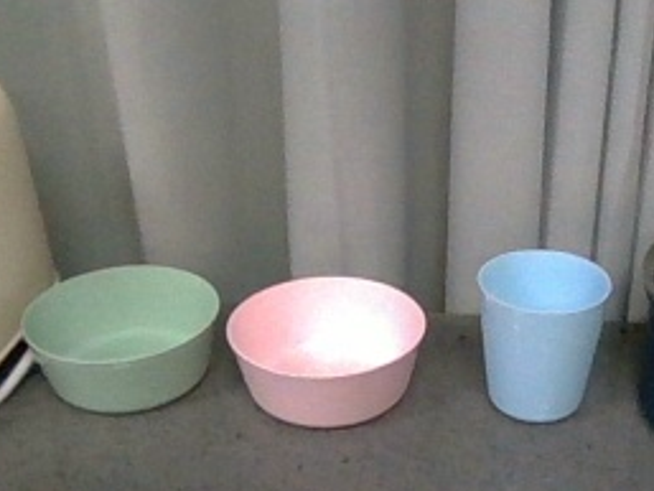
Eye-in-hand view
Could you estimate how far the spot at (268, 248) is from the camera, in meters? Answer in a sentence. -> The spot at (268, 248) appears at a camera distance of 0.725 meters.
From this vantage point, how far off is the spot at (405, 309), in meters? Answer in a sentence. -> From the lens, the spot at (405, 309) is about 0.628 meters away.
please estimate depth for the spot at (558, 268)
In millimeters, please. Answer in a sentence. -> In this image, the depth of the spot at (558, 268) is roughly 605 millimeters.
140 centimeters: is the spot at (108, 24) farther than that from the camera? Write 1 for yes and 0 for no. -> 0
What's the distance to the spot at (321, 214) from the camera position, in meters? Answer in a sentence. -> The distance from the camera to the spot at (321, 214) is 0.676 meters.
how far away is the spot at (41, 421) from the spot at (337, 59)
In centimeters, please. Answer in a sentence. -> The 3D distance between the spot at (337, 59) and the spot at (41, 421) comes to 27.6 centimeters.
